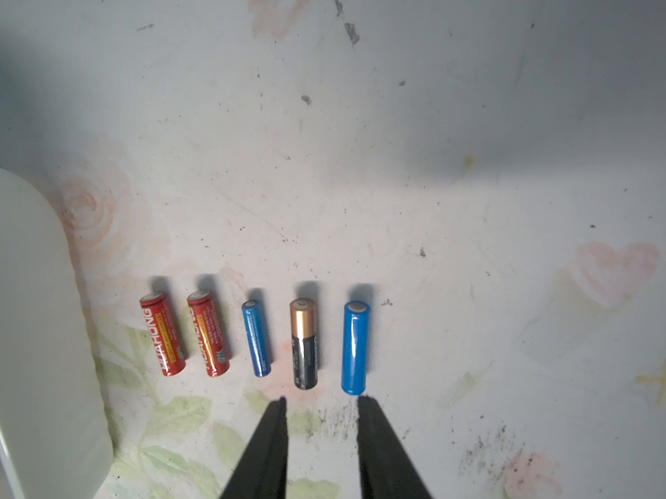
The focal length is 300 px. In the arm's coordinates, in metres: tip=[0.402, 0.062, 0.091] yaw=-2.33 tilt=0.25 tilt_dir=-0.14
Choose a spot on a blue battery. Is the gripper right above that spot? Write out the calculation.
Blue battery: at (357, 312)
Going straight down, the gripper lands at: (334, 294)
Gap right in the image ~ 0.013 m
Gap up in the image ~ -0.004 m
Image right, in the arm's axes = (cos(yaw), sin(yaw)) = (cos(-2.33), sin(-2.33)) = (-0.688, -0.725)
Image up, in the arm's axes = (-sin(yaw), cos(yaw)) = (0.725, -0.688)
Move = gap right * image right + gap up * image up = 0.013 * (-0.688, -0.725) + (-0.004) * (0.725, -0.688) = (-0.012, -0.007) m
Goal = tip + move = (0.402, 0.062) + (-0.012, -0.007) = (0.390, 0.055) m
Distance to move = sqrt((-0.012)**2 + (-0.007)**2) = 0.014 m
Lined up (within 0.02 m)? 0.014 < 0.02, so yes
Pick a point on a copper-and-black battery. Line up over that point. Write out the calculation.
Copper-and-black battery: at (303, 308)
Going straight down, the gripper lands at: (334, 294)
Gap right in the image ~ -0.016 m
Gap up in the image ~ -0.004 m
Image right, in the arm's axes = (cos(yaw), sin(yaw)) = (cos(-2.33), sin(-2.33)) = (-0.688, -0.725)
Image up, in the arm's axes = (-sin(yaw), cos(yaw)) = (0.725, -0.688)
Move = gap right * image right + gap up * image up = -0.016 * (-0.688, -0.725) + (-0.004) * (0.725, -0.688) = (0.008, 0.014) m
Goal = tip + move = (0.402, 0.062) + (0.008, 0.014) = (0.410, 0.076) m
Distance to move = sqrt(0.008**2 + 0.014**2) = 0.016 m
Lined up to begin with (within 0.02 m)? 0.016 < 0.02, so yes
